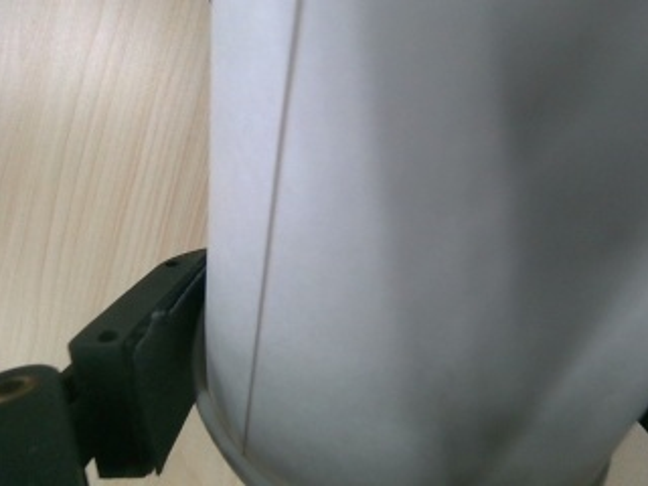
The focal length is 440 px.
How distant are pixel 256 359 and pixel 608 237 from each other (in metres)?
0.047

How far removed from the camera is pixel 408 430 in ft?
0.190

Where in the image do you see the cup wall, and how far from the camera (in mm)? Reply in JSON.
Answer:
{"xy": [495, 244], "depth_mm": 48}

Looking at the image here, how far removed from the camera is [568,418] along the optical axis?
5.8 centimetres

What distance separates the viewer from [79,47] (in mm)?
256

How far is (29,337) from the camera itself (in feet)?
0.856

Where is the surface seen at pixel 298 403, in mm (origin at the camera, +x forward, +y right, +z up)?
(61, -3, -22)

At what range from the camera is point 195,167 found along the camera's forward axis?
225 mm

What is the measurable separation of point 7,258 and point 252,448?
0.265 meters

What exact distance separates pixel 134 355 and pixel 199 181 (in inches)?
6.58

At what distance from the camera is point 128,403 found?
0.068 metres

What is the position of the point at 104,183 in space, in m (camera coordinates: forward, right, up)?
(0.245, -0.118, 0.032)

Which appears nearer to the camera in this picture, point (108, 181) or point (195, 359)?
point (195, 359)

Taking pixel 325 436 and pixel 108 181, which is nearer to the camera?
pixel 325 436

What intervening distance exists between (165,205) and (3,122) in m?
0.129

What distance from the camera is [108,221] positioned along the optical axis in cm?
24.4

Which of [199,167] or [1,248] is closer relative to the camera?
[199,167]

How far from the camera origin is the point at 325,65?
0.044 meters
